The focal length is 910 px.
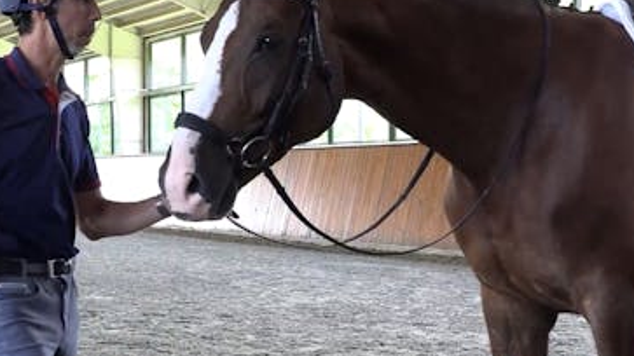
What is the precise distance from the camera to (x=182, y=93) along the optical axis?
21.1 meters

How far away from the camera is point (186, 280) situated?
8885 millimetres

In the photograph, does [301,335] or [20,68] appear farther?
[301,335]

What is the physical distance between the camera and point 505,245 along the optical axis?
7.05 feet

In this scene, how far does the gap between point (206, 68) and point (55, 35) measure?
0.37m

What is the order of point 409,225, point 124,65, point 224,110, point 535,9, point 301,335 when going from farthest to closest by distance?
1. point 124,65
2. point 409,225
3. point 301,335
4. point 535,9
5. point 224,110

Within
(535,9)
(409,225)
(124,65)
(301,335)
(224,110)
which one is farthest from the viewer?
(124,65)

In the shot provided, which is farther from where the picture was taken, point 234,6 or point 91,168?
point 91,168

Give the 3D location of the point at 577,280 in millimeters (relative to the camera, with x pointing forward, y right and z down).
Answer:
(2093, 605, 238)

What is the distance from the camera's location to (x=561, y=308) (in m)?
2.21

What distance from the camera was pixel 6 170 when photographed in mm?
2020

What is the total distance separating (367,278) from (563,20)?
6797 millimetres

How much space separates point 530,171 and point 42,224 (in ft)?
3.69

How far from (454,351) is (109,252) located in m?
7.43

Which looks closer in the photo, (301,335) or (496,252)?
(496,252)

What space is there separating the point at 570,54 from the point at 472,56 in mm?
261

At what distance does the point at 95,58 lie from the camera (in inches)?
1017

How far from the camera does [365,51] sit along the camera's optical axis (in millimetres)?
2169

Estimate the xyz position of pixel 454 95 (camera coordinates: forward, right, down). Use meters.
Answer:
(2.20, 0.33, -0.20)

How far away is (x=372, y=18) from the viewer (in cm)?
214

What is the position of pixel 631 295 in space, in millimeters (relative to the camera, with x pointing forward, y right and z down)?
(2082, 729, 273)

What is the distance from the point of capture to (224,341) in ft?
18.7

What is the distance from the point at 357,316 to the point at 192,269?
11.8ft
